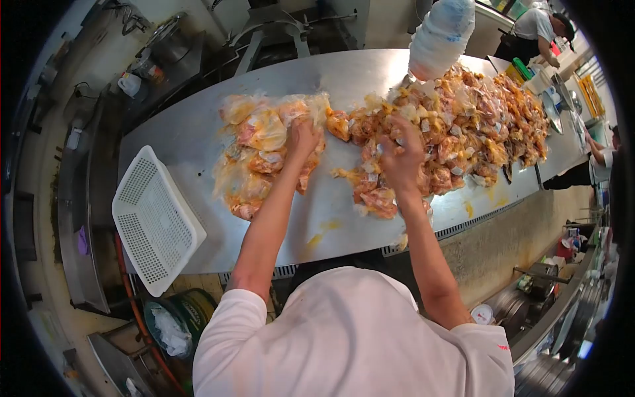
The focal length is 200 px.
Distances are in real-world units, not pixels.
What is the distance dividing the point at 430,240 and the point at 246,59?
1770mm

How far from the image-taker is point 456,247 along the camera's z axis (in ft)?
4.195

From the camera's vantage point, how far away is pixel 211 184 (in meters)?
0.591

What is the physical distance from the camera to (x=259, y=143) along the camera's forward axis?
537 millimetres

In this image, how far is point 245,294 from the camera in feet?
0.828

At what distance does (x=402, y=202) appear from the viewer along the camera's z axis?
34.7 centimetres

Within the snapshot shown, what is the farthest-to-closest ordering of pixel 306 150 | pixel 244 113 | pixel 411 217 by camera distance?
pixel 244 113 > pixel 306 150 > pixel 411 217

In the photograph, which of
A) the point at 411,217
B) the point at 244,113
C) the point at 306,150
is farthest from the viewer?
the point at 244,113

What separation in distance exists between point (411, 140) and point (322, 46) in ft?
5.316

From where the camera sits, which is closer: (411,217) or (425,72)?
(411,217)

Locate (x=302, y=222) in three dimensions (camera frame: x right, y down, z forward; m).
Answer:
(-0.044, 0.069, 0.586)

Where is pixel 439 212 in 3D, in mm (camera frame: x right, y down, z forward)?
(374, 46, 543)

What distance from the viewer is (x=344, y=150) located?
57.5cm

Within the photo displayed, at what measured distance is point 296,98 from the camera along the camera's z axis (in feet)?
1.912

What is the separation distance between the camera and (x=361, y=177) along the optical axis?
530 mm

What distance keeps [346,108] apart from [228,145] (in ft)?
1.291

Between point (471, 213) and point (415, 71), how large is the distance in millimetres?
507

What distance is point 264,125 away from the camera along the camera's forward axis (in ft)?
1.841

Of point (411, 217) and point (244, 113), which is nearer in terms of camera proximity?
point (411, 217)

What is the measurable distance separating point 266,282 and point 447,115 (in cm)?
59.2

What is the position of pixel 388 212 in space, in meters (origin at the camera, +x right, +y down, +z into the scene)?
(0.188, 0.038, 0.515)

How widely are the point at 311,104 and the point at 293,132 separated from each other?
161 millimetres
